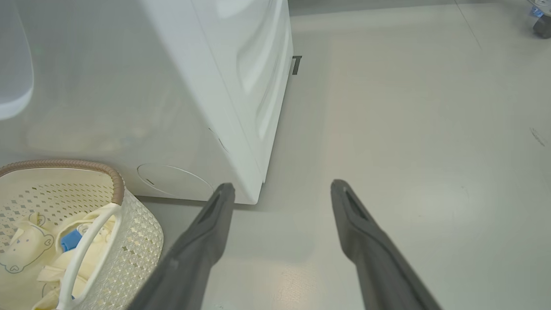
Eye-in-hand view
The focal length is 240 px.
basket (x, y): [136, 227]
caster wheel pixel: [548, 24]
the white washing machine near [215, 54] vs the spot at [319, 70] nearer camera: The white washing machine near [215, 54]
